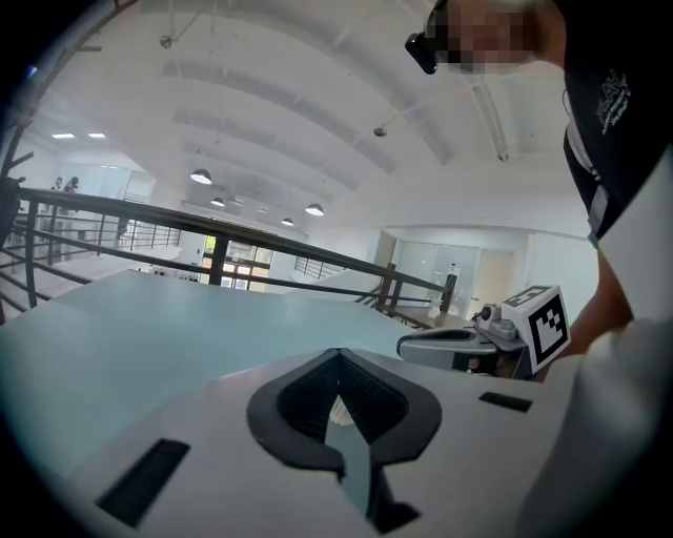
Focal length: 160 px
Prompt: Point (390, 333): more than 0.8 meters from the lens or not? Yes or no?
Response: No

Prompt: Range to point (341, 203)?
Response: 5.28 meters

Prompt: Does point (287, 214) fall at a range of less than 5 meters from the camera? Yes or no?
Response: No

